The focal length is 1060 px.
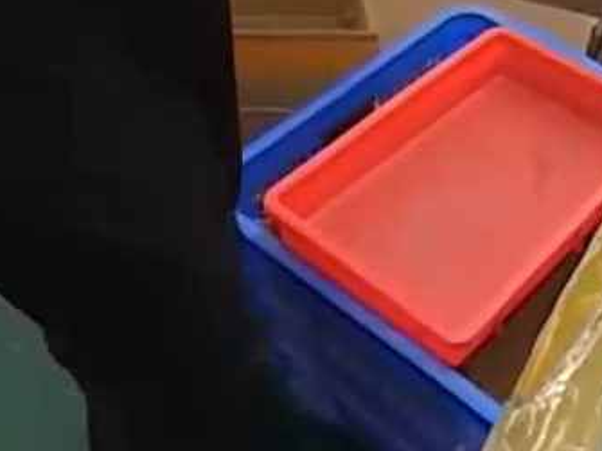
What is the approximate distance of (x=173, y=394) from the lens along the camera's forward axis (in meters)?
0.660

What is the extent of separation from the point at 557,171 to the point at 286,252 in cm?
26.8

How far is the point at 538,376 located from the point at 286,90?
2.737 feet

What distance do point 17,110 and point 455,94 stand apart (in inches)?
23.68

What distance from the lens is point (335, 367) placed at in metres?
1.009

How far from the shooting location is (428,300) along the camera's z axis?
0.907 metres

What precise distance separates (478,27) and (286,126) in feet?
0.798

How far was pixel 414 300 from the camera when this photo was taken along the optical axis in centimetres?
91.1

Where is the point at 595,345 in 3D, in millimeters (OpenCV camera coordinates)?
(117, 49, 414)

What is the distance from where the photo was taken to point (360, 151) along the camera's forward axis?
40.06 inches

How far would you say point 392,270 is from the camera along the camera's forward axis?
93.7cm

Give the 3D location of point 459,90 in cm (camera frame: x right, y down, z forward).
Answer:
(16.3, -13.9, 108.2)

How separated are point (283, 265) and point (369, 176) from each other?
12.1 cm

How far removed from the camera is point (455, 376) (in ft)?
2.851

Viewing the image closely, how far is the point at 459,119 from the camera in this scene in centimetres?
106.2

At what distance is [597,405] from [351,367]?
58.2cm

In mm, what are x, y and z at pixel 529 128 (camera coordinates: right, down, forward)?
(230, -98, 1049)

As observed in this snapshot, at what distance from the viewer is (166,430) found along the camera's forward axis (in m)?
0.682
